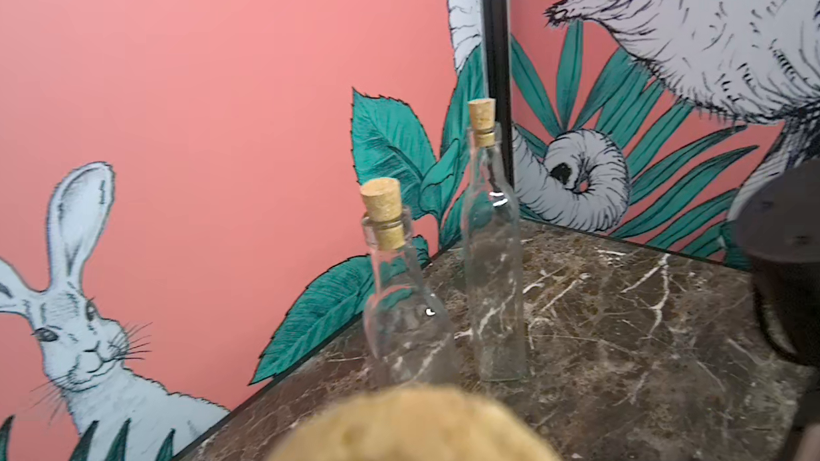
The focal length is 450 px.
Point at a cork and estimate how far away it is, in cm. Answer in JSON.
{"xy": [379, 190], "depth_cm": 25.2}
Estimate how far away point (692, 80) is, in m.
0.603
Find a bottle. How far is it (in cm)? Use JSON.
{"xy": [490, 207], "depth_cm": 39.8}
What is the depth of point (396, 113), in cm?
64.7
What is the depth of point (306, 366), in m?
0.548
